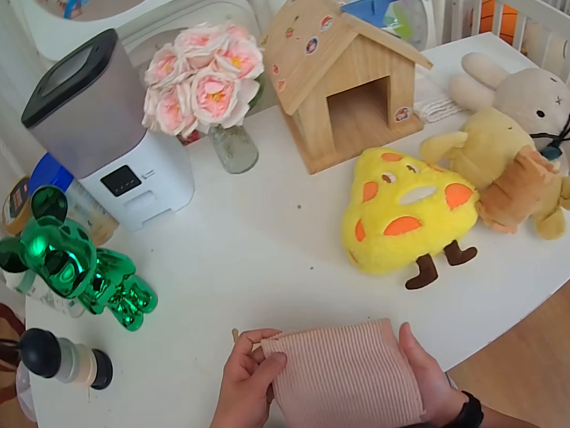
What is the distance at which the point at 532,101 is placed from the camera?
1.273 feet

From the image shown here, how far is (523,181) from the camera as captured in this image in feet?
1.028

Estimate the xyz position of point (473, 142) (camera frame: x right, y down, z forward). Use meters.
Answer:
(0.249, -0.092, 0.370)

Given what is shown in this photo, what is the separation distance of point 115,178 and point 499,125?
1.945 feet

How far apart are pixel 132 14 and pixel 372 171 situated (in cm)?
50.1

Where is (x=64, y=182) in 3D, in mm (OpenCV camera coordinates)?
(-392, -42, 472)

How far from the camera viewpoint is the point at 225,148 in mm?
557

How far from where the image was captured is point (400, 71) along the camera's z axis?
1.445ft

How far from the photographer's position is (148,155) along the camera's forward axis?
1.669 ft

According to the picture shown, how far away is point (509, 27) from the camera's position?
633 millimetres

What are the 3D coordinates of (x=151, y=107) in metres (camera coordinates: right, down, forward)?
(-0.202, -0.149, 0.433)

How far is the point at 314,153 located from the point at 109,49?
37.5 cm

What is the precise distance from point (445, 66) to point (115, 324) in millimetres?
877

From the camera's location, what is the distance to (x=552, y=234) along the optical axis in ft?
1.159

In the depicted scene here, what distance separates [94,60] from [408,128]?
0.531 meters

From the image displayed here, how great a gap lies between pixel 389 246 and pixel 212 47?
35.0 cm

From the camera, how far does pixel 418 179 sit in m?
0.389

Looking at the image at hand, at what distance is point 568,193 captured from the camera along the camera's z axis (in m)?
0.338
